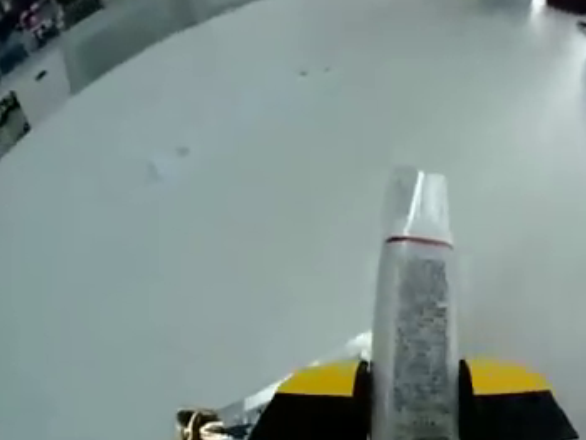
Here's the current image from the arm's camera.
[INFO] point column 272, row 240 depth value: 0.291 meters
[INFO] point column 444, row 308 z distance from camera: 0.112 meters
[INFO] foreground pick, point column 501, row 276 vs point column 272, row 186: point column 501, row 276
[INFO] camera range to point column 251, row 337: 0.239 meters
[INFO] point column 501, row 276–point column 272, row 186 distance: 0.214 meters
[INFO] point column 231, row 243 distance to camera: 0.298 meters
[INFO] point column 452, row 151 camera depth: 0.310 meters
